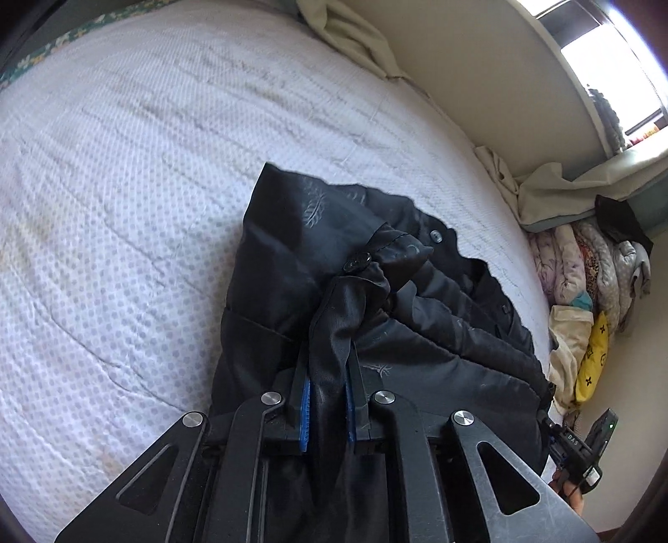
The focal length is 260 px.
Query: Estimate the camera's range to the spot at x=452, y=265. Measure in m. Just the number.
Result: 0.266
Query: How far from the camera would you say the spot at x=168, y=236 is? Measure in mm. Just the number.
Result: 150
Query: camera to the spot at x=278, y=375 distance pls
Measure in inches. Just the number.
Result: 3.6
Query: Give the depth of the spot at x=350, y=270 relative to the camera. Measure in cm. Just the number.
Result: 11.8
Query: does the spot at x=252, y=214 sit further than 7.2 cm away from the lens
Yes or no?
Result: yes
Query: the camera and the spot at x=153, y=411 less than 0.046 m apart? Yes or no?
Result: no
